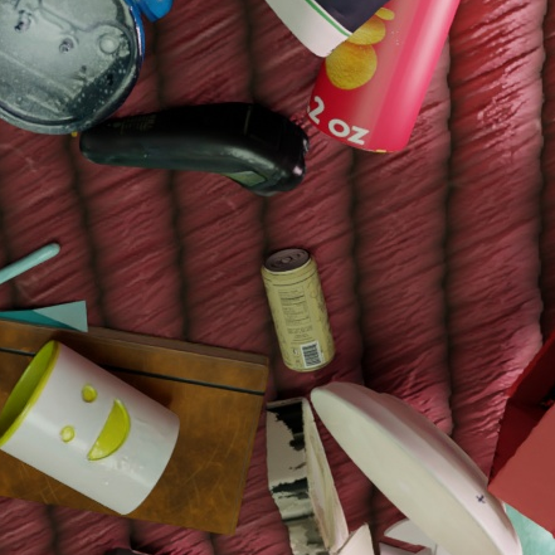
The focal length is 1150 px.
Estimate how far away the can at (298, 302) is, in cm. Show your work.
Edge pixels: (284, 249), (313, 371)
Real size ≈ 8.8 cm
Apparent size = √((313 − 284)² + (371 − 249)²) = 125 px
Distance = focal length × real size ÷ apparent size = 1150 × 8.8 ÷ 125 = 81.0 cm
